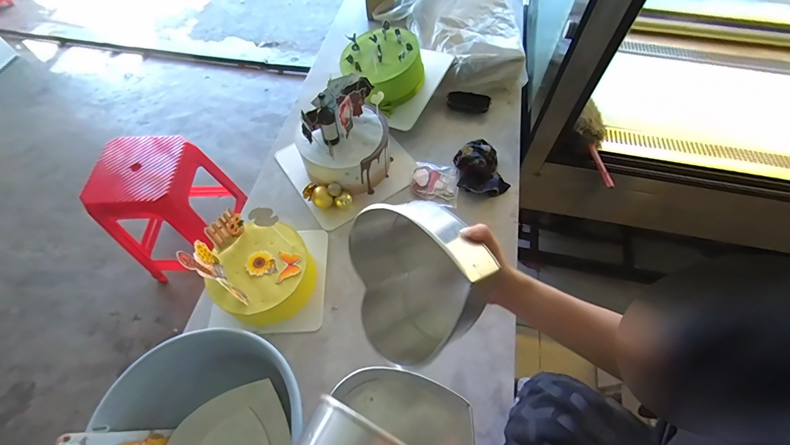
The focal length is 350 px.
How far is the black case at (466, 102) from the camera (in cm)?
89.8
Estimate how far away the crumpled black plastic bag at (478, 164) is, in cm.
78.1
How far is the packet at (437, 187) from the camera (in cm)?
79.0
